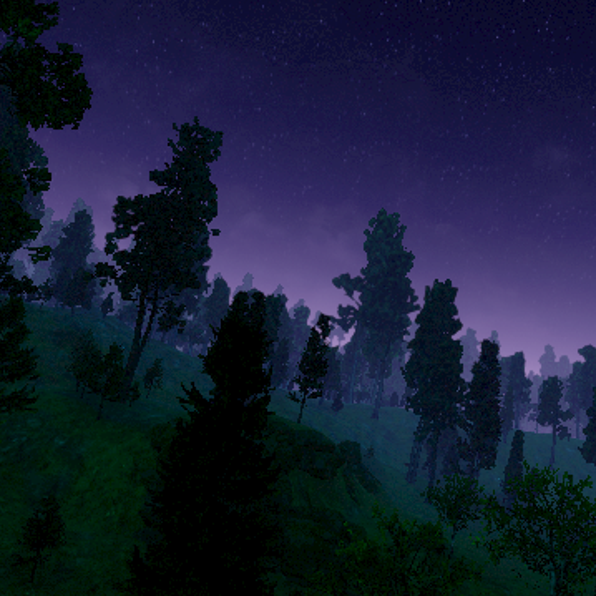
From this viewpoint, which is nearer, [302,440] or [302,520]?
[302,520]

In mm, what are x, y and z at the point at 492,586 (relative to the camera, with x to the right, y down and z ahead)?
(23441, 34191, 62988)

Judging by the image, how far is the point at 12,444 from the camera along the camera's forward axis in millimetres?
59866

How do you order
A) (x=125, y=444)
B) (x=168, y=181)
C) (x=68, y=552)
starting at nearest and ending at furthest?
(x=68, y=552) < (x=125, y=444) < (x=168, y=181)

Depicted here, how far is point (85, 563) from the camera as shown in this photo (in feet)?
152

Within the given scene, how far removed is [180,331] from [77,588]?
39.4 metres

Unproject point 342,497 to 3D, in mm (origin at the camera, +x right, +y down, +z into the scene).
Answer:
(6416, 26258, 71877)

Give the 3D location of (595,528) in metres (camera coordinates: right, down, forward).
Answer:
(25.00, 19.19, 43.06)

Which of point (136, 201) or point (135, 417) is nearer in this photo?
point (135, 417)

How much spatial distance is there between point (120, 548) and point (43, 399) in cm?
2708

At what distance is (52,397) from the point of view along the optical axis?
232 ft

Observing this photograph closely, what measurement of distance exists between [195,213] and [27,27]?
39.9 metres

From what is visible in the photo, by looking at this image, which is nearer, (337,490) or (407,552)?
(407,552)

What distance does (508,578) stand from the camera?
6794 centimetres

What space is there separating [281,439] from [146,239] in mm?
35897

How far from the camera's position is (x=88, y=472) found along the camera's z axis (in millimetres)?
57608

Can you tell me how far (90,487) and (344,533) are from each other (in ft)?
91.5

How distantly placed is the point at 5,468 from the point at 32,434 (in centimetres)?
552

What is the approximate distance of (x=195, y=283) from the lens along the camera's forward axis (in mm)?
81022

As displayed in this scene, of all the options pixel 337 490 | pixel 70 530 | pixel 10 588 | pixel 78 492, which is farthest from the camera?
pixel 337 490

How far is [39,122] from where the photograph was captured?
5102 centimetres

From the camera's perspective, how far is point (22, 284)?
72508 mm

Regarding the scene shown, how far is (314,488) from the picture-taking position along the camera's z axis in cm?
6934
